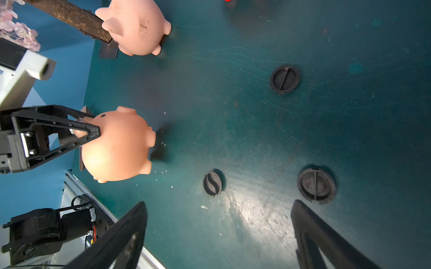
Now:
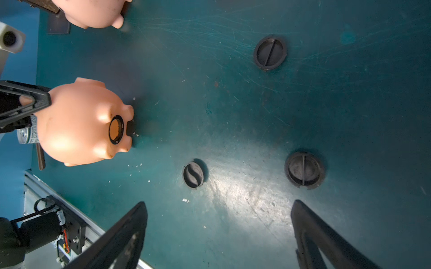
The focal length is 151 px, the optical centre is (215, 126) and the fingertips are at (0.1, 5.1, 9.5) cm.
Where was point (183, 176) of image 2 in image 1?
[203, 184]
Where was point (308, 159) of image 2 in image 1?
[319, 176]
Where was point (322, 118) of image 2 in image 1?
[332, 138]
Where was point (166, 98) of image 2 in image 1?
[192, 114]
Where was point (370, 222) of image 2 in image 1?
[383, 242]
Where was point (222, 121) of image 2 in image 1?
[240, 136]
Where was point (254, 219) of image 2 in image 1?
[268, 230]
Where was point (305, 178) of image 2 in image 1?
[317, 194]
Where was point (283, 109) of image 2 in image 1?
[296, 128]
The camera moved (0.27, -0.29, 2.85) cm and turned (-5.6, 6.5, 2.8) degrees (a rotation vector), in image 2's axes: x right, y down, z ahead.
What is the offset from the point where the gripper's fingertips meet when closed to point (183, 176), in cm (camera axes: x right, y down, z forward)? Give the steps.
Match in image 1: (203, 184)
Lens distortion: small
Without the rotation = (203, 184) rotated by (5.6, -6.5, -2.8) degrees = (189, 169)
Shift in y = 169 - 176 = -7 px, too small to triangulate
Estimated depth ≈ 22.0 cm
Right of the camera ≈ -4.6 cm
Down from the camera ≈ 6.9 cm
Offset = (right, down, depth) - fingertips = (-4.6, 6.9, 22.0) - (0.1, 5.1, 9.5) = (-4.7, 1.8, 12.5) cm
Between the fingers? no
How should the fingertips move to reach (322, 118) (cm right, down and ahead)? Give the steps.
Match in image 1: (332, 138)
Lens distortion: small
Without the rotation = (332, 138) rotated by (5.6, -6.5, -2.8) degrees = (307, 118)
Shift in x = 307 - 322 = -15 px
Pixels from centre = 307 - 215 = 92 px
Depth = (focal length × move right - pixels from centre × move ahead) / shift = (151 × 0.27 - 92 × 2.85) / (-15) = (40.77 - 262.2) / (-15) = -221.43 / (-15) = 14.8 cm
Right of the camera ≈ 10.5 cm
Down from the camera ≈ -0.6 cm
Offset = (right, down, depth) - fingertips = (10.5, -0.6, 14.8) - (0.1, 5.1, 9.5) = (10.4, -5.7, 5.3) cm
Between the fingers? no
